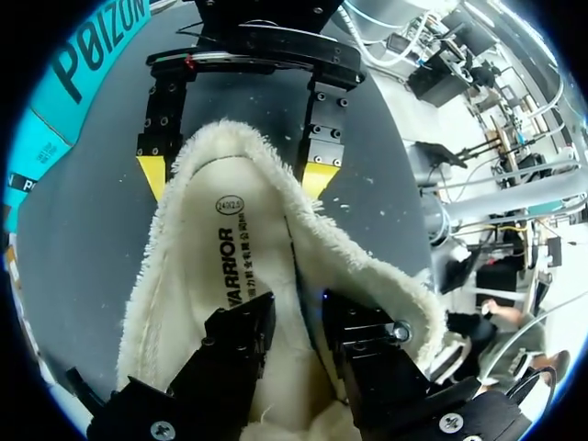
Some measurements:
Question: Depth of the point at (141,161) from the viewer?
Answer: Approx. 75mm.

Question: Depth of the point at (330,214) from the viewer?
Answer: Approx. 152mm.

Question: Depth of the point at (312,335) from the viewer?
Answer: Approx. 105mm.

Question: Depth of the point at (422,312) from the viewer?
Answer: Approx. 62mm.

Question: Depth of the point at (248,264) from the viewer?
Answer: Approx. 111mm.

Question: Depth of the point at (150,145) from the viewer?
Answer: Approx. 74mm.

